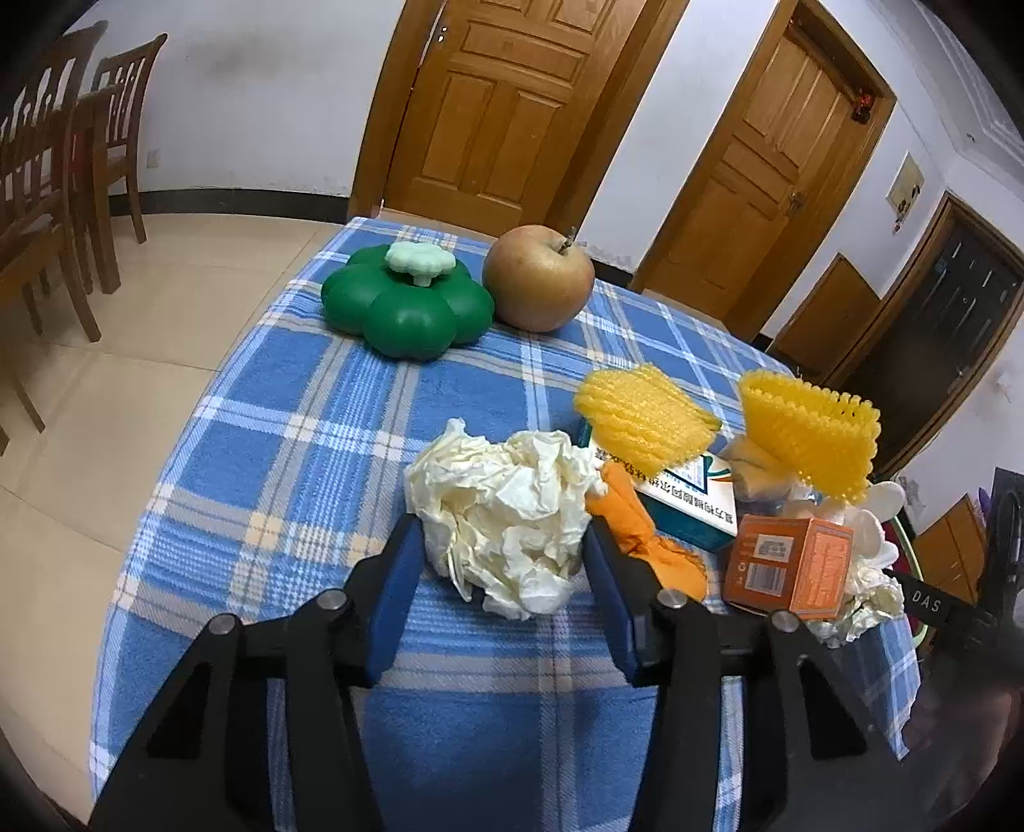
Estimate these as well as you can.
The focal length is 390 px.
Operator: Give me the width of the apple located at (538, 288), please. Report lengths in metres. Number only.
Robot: 0.066
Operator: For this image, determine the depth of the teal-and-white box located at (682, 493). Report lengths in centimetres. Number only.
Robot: 16.6
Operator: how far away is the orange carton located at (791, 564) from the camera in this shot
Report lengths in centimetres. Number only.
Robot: 12.3
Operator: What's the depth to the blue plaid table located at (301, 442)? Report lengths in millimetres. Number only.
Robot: 140
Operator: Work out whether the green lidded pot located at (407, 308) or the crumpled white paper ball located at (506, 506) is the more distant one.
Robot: green lidded pot
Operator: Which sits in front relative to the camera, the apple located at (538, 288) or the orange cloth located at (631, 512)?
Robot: orange cloth
